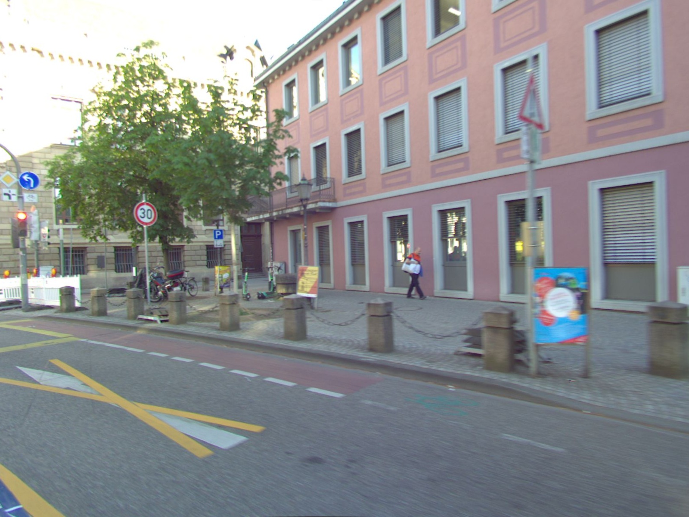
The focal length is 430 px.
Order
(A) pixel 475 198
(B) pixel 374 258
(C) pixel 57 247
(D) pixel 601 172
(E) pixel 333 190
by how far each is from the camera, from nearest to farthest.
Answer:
(D) pixel 601 172 < (A) pixel 475 198 < (B) pixel 374 258 < (E) pixel 333 190 < (C) pixel 57 247

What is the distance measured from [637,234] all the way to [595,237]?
0.82 meters

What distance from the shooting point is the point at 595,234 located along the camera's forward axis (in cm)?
1050

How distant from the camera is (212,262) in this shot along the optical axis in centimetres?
3379

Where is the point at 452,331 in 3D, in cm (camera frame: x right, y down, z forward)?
(216, 144, 879)

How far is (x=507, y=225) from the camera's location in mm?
12248

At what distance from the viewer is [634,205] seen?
9976 mm

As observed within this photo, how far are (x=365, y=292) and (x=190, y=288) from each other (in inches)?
276

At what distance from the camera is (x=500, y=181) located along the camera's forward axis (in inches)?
488

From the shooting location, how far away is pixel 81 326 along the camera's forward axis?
1056cm

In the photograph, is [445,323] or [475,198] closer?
[445,323]

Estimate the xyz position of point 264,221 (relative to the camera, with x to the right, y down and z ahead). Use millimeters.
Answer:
(-4217, -1890, 22253)

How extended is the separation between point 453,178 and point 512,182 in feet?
6.59

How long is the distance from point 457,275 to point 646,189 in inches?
217

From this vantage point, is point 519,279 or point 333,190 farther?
point 333,190

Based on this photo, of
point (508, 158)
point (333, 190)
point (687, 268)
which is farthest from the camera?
point (333, 190)

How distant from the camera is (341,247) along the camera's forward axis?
721 inches

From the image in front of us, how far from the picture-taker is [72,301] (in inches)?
483

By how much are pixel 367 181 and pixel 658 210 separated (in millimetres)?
9554

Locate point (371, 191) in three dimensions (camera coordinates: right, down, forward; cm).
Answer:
(104, -251, 1664)

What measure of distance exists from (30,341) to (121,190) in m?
8.80

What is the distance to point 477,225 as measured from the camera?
42.6 feet

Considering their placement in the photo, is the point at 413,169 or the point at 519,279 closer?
the point at 519,279
